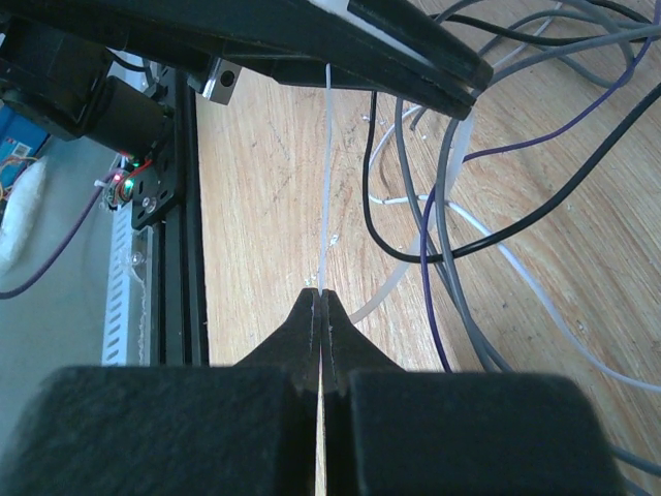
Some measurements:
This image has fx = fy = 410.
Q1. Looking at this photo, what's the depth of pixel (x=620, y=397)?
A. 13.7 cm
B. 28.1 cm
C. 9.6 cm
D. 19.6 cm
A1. A

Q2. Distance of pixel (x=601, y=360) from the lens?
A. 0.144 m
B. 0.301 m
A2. A

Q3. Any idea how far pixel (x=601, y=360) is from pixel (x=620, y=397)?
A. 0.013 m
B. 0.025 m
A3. A

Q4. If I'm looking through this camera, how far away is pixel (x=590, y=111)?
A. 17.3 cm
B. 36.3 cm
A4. A

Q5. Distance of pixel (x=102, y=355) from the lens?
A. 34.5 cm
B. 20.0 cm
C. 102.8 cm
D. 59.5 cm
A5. A

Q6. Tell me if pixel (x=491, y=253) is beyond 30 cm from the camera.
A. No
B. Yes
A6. A

